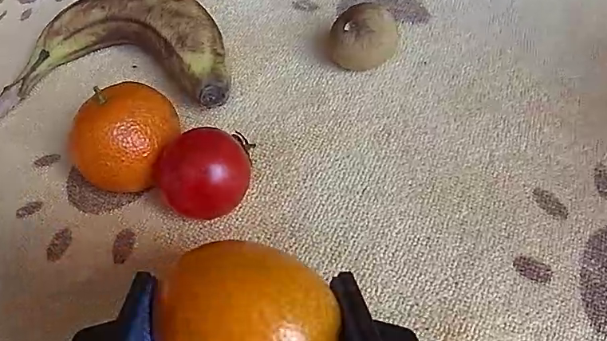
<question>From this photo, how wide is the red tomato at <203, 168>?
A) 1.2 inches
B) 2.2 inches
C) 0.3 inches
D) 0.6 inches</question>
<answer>A</answer>
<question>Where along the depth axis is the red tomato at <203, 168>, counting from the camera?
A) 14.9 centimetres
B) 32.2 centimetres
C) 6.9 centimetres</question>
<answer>A</answer>
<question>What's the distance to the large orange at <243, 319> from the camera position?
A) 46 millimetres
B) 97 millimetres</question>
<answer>B</answer>
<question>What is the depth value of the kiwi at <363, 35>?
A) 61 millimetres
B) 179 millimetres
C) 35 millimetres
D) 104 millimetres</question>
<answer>B</answer>
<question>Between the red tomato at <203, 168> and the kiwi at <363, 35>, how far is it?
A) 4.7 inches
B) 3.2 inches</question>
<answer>B</answer>
